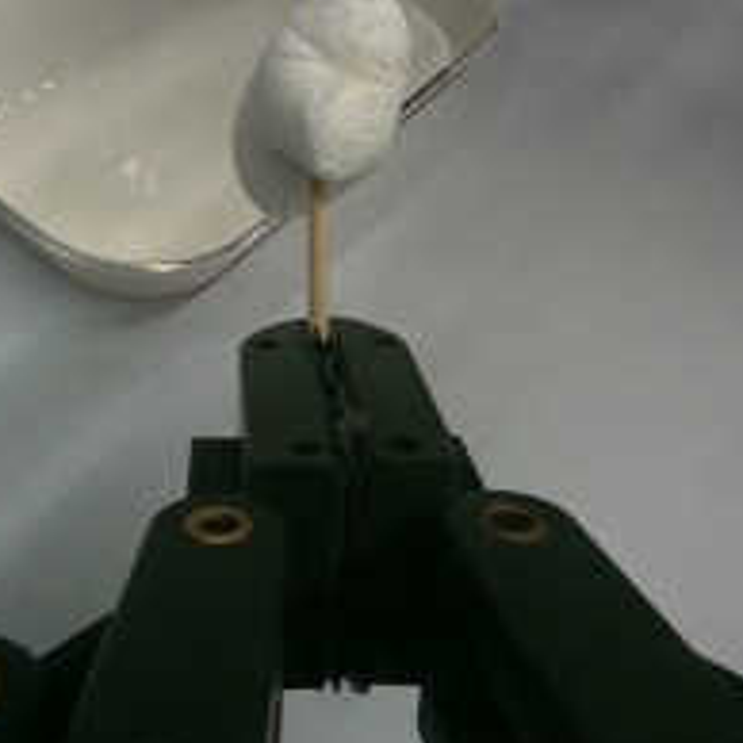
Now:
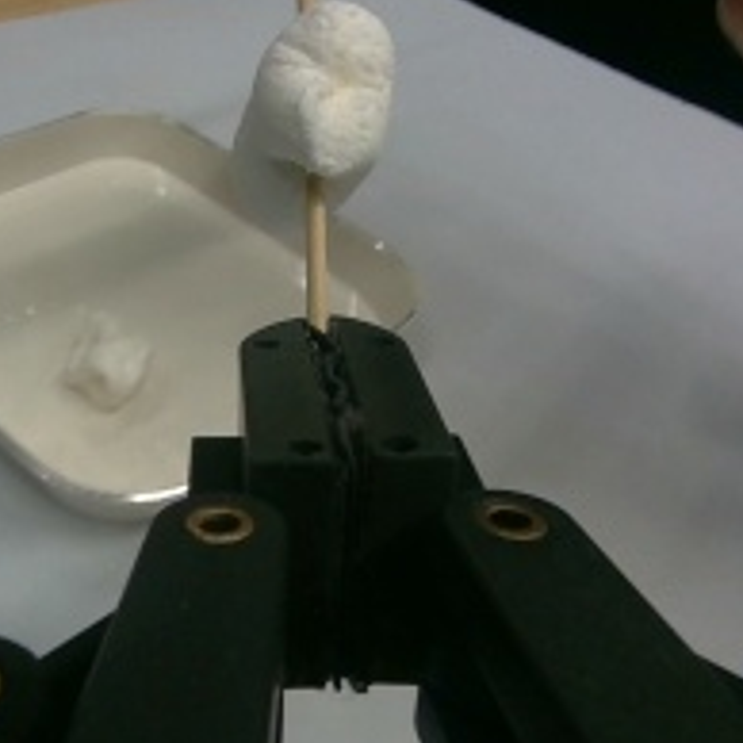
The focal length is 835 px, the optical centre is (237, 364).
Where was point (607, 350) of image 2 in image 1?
[731, 69]
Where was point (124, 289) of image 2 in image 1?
[134, 17]
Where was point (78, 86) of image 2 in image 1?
out of view
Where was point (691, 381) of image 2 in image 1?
out of view
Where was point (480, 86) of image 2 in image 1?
out of view
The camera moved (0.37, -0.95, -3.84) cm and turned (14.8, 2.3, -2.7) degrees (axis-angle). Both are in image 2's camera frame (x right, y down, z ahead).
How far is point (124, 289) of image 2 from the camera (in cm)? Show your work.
Same point in image 1: (134, 17)
Lens distortion: small
With the camera's turn undone = (134, 17) rotated by (-14.8, -2.3, 2.7) degrees = (118, 244)
Parallax in y = 244 − 289 = -45 px
Pixels from centre = 244 − 364 = -120 px
Depth = (focal length × move down − pixels from centre × move ahead) / parallax = (835 × (-0.95) − (-120) × (-3.84)) / (-45) = (-793.25 − 460.8) / (-45) = -1254.05 / (-45) = 27.9 cm
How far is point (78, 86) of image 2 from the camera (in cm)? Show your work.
Same point in image 1: out of view, so can't triangulate
Estimated depth ≈ 37.1 cm
